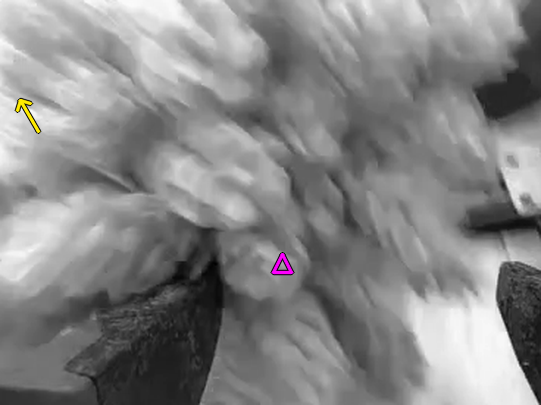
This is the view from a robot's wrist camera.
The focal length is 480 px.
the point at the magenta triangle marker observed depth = 9.8 cm
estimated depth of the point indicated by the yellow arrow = 9.8 cm
